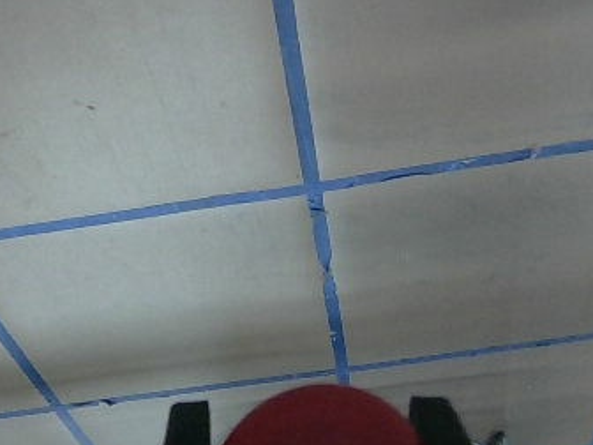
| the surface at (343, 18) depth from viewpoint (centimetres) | 39.2 |
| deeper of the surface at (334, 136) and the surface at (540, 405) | surface at (540, 405) |
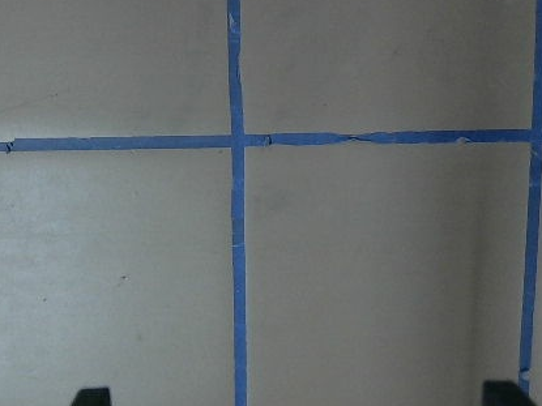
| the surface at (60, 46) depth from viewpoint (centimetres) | 45.2 |
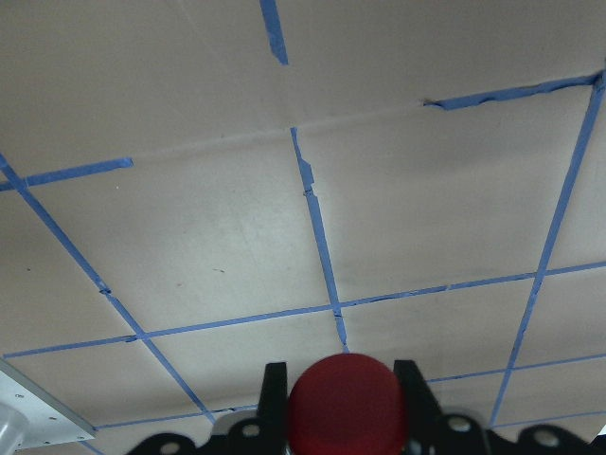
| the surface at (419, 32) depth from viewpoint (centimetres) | 30.2 |
